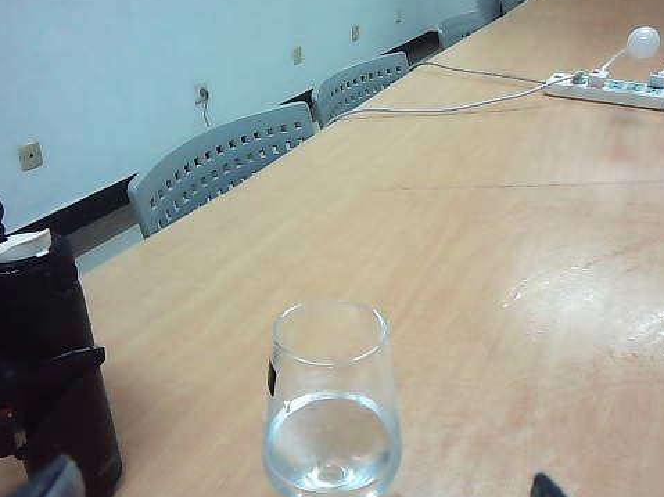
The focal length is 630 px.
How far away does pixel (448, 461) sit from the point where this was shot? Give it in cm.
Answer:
53.5 cm
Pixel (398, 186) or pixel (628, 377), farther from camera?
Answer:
pixel (398, 186)
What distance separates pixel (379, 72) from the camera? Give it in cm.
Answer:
171.2 cm
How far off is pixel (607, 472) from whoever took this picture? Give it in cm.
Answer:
51.9 cm
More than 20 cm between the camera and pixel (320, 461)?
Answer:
yes
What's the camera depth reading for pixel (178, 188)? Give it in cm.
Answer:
102.1 cm
